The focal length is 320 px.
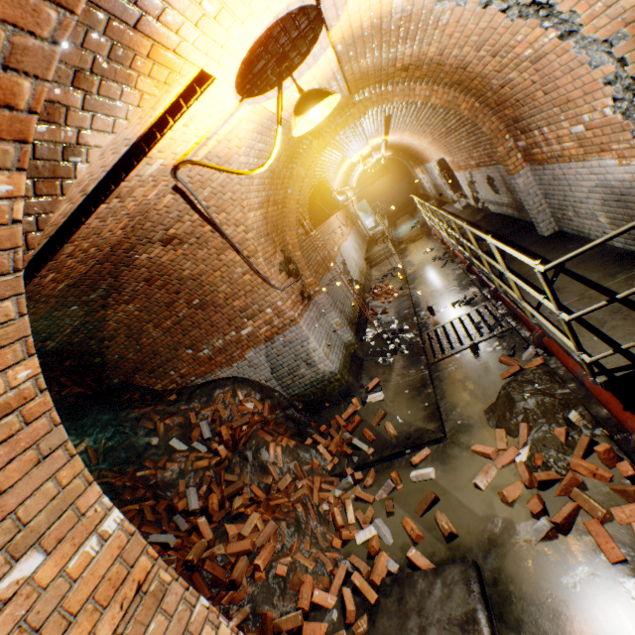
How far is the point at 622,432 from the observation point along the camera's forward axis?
126 inches

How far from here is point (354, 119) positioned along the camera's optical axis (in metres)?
5.57

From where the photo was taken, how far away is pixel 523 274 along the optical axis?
5.15 metres

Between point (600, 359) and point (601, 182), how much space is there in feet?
7.47

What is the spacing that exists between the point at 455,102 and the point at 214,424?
7076 mm

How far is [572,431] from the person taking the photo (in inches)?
142

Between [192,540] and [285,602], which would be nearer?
[285,602]

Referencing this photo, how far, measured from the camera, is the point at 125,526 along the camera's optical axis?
1488 mm

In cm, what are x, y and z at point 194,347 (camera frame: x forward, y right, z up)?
(650, -251, -62)

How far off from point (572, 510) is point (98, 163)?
495 cm

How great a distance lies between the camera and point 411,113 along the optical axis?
7441 millimetres

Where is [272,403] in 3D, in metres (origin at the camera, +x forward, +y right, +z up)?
(6.44, -0.92, -1.74)

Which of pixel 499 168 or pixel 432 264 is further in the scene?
pixel 432 264

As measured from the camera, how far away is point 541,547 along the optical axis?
293cm

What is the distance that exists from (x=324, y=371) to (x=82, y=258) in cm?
423

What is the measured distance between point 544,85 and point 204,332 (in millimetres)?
6214

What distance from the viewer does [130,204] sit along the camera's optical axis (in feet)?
10.3

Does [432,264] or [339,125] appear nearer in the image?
[339,125]

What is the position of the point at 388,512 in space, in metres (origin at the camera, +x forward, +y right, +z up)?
(4.19, 0.94, -2.57)

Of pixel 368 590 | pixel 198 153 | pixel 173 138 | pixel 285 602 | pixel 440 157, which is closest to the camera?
pixel 173 138

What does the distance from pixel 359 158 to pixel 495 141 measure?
8.89 metres

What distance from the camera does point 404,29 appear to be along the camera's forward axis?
3.26 metres

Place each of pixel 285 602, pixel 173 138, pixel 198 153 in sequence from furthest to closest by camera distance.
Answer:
1. pixel 285 602
2. pixel 198 153
3. pixel 173 138
